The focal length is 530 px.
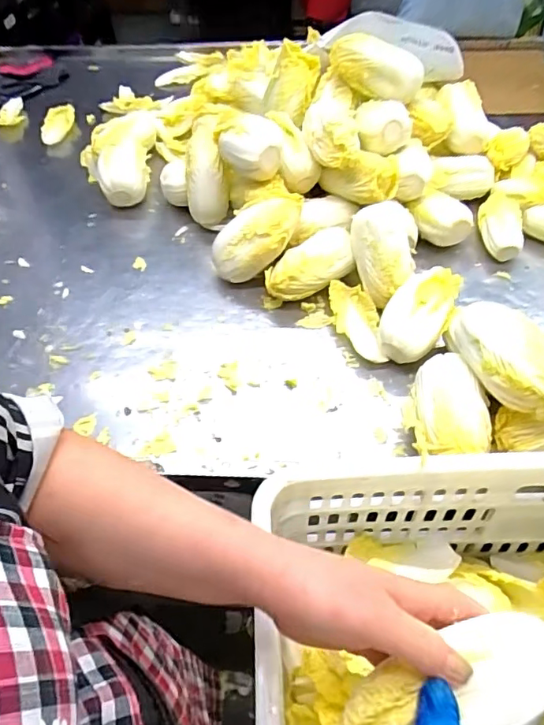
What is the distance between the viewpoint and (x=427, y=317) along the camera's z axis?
643mm

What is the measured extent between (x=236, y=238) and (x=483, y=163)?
44.6cm

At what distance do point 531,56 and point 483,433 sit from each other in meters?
1.106

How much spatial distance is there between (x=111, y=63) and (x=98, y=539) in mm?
1215

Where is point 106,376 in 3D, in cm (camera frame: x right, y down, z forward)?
(-20.7, 1.7, 66.5)

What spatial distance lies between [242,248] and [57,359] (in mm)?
280

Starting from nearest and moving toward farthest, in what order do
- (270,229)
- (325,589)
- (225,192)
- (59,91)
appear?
(325,589)
(270,229)
(225,192)
(59,91)

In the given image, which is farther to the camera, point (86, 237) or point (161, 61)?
point (161, 61)

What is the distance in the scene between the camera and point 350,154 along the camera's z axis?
2.335 ft

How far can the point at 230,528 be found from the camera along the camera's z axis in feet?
1.087

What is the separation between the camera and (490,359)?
544 mm

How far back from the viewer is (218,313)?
0.736m

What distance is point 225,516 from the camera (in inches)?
13.43

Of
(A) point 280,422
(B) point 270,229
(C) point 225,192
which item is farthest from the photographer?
(C) point 225,192

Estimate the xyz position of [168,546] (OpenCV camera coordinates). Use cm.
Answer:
(-6.2, 11.1, 32.2)

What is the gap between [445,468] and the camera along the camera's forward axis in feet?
1.573

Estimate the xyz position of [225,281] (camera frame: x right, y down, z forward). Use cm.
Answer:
(-6.6, -11.5, 76.2)

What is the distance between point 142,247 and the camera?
2.745ft

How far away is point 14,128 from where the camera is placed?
3.452 feet

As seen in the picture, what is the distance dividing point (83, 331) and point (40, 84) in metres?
0.717

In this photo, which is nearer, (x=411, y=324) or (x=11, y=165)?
(x=411, y=324)

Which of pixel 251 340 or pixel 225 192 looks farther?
pixel 225 192

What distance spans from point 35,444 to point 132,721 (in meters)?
0.170
